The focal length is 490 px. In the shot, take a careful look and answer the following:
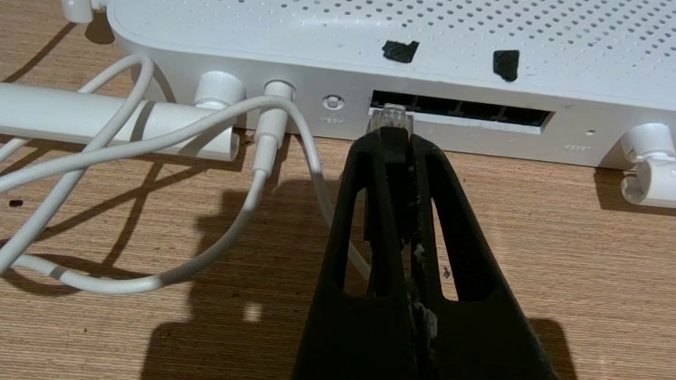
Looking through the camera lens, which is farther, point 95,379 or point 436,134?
point 436,134

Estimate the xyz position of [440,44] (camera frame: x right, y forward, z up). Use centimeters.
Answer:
(3.0, 13.9, 4.3)

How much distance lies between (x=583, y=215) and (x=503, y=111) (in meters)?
0.044

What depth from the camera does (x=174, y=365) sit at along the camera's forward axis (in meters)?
0.124

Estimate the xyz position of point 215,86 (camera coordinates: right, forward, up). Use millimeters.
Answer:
(-34, 136, 29)

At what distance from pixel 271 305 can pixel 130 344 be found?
0.119ft

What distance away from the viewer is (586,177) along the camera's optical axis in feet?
0.535

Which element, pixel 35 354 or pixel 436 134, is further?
pixel 436 134

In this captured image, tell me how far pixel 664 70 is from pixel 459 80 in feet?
0.214

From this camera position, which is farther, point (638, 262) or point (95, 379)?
point (638, 262)

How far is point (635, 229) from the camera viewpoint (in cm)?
15.4

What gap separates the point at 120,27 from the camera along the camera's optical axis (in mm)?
134

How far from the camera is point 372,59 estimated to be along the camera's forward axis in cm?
13.5

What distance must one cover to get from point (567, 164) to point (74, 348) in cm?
15.9

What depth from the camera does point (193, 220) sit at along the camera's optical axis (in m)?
0.144

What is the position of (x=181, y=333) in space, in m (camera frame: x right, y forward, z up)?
(-0.041, 0.128, -0.037)

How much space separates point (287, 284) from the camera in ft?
0.448

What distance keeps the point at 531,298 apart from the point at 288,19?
0.107m

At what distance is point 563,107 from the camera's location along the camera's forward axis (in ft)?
0.457

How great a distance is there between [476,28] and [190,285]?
111 millimetres

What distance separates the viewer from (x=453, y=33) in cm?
14.1
